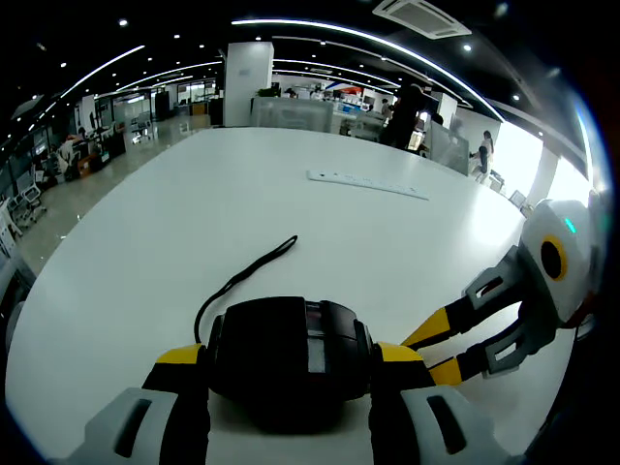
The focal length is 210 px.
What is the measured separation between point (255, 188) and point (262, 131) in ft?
1.648

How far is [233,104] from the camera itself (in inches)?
153.18

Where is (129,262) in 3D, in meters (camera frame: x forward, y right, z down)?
(0.181, -0.202, 0.020)

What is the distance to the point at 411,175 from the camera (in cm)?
51.6

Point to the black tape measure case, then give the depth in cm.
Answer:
(288,343), 7.2 cm

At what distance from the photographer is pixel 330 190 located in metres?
0.354

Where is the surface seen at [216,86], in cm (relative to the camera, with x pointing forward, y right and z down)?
(367.7, -207.9, -393.9)

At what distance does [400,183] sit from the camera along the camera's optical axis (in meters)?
0.444

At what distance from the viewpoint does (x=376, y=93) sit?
4.654m

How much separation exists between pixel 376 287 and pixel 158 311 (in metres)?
0.217

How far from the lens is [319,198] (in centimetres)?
32.6

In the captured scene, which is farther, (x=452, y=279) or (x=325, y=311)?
(x=452, y=279)

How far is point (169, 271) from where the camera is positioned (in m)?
0.183

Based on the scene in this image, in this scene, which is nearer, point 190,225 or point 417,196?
point 190,225

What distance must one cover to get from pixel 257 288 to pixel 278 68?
21.278 feet

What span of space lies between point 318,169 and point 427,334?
0.386 meters

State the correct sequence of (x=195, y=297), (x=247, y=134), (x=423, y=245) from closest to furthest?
(x=195, y=297), (x=423, y=245), (x=247, y=134)

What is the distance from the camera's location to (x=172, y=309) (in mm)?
154
